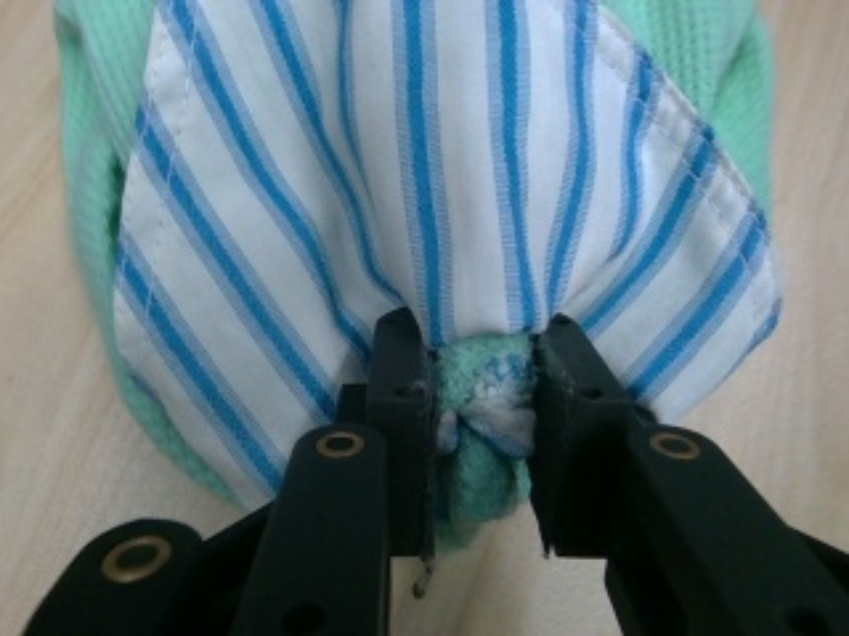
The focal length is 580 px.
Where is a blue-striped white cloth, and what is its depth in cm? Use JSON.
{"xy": [444, 157], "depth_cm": 8.4}
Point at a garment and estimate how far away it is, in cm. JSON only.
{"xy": [725, 64], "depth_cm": 12.1}
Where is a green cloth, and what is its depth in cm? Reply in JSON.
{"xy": [704, 38], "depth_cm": 10.7}
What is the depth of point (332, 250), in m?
0.098
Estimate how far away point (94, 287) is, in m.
0.123
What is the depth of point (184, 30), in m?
0.093
